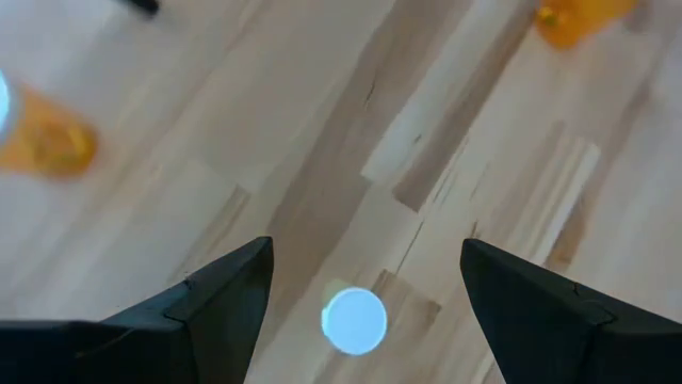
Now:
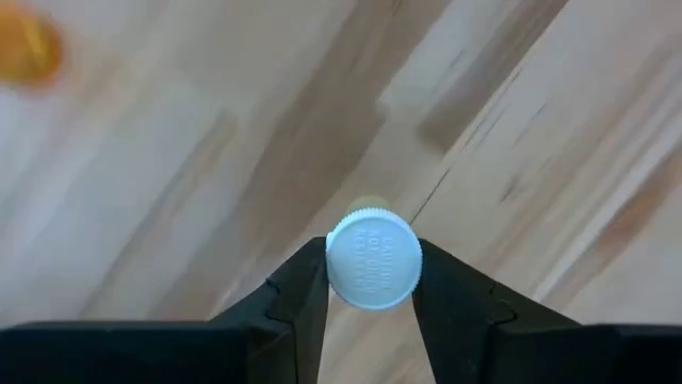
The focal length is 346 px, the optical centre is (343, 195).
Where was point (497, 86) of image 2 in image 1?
[450, 156]
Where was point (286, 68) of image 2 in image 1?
[287, 151]
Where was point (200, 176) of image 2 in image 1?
[218, 243]
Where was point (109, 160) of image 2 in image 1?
[134, 235]
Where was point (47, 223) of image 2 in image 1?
[71, 298]
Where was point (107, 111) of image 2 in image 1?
[134, 193]
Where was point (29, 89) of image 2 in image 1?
[65, 178]
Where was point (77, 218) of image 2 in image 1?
[101, 290]
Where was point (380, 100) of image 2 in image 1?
[362, 174]
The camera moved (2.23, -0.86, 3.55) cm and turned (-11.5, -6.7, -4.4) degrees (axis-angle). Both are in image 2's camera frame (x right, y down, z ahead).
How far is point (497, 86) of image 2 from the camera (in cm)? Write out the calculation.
Match in image 1: (450, 156)
Lens distortion: small
Corrected for the turn = (450, 156) rotated by (11.5, 6.7, 4.4) degrees = (508, 90)
Disparity in x = 508 - 497 = 11 px
Pixels from centre = 508 - 343 = 165 px
Depth = (focal length * move right - pixels from centre * move ahead) / disparity = (346 * 2.23 - 165 * 3.55) / 11 = (771.58 - 585.75) / 11 = 185.83 / 11 = 16.9 cm
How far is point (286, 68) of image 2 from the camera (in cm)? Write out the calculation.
Match in image 1: (287, 151)
Lens distortion: small
Corrected for the turn = (287, 151) rotated by (11.5, 6.7, 4.4) degrees = (333, 76)
Disparity in x = 333 - 286 = 47 px
Pixels from centre = 333 - 343 = -10 px
Depth = (focal length * move right - pixels from centre * move ahead) / disparity = (346 * 2.23 - (-10) * 3.55) / 47 = (771.58 - (-35.5)) / 47 = 807.08 / 47 = 17.2 cm
